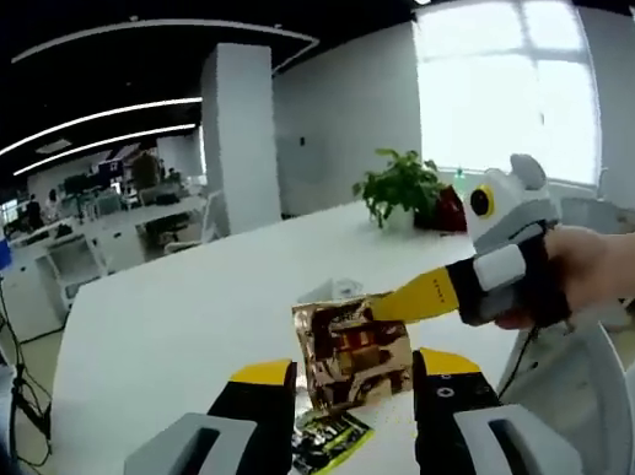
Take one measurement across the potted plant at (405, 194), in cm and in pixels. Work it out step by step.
Physical size ≈ 30.6 cm
Edge pixels: (371, 172), (433, 212)
Size in the image = √((433 - 371)² + (212 - 172)²) = 74 px
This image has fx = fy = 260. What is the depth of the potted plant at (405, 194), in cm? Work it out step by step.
Distance from the camera = focal length × physical size / size in the image = 260 × 30.6 / 74 = 107.5 cm
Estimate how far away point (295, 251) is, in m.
0.952
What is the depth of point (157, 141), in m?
4.079
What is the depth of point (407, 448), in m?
0.248
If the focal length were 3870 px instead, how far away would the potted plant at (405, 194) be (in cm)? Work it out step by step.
Distance from the camera = focal length × physical size / size in the image = 3870 × 30.6 / 74 = 1600.3 cm
